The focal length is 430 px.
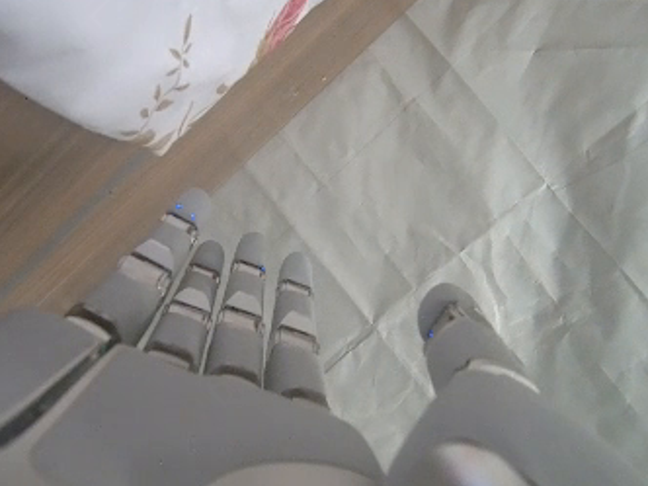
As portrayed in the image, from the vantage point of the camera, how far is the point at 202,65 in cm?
18.2

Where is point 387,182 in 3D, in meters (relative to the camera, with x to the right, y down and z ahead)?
(0.071, -0.065, 0.543)

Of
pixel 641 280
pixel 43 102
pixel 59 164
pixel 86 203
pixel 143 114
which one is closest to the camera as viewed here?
pixel 43 102

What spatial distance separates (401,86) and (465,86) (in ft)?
0.232

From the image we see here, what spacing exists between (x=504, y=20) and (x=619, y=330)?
13.41 inches

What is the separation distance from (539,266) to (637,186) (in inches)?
4.57

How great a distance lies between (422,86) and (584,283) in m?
0.274

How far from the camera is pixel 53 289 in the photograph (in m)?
0.359

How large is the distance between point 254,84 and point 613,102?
1.298ft

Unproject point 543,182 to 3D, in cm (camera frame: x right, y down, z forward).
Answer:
(24.0, -6.0, 53.2)

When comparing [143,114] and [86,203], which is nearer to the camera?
[143,114]

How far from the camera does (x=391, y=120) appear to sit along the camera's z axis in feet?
1.773

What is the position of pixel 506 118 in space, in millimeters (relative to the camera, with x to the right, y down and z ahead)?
(200, -128, 533)

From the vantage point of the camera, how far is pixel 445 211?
21.28 inches

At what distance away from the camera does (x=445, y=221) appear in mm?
541

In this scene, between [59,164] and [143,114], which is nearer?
[143,114]

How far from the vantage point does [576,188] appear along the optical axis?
525mm

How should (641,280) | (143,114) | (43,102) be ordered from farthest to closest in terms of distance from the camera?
(641,280) > (143,114) > (43,102)

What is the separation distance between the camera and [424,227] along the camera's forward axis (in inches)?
21.37

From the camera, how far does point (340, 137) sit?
542 millimetres

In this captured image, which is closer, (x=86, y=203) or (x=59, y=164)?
(x=59, y=164)

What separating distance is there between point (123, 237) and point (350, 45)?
29.2 cm

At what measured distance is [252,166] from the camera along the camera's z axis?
0.540 meters
